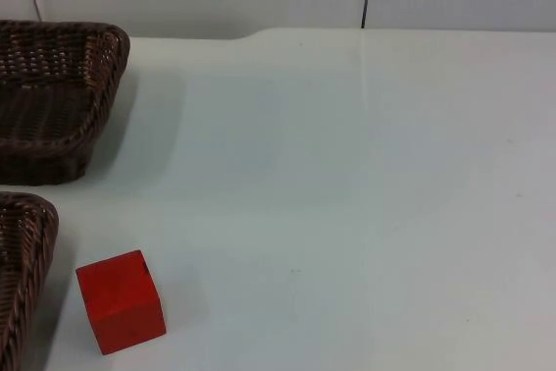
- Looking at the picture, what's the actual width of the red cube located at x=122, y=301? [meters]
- 0.048 metres.
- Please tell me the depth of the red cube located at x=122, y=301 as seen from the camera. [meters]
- 0.410 metres.
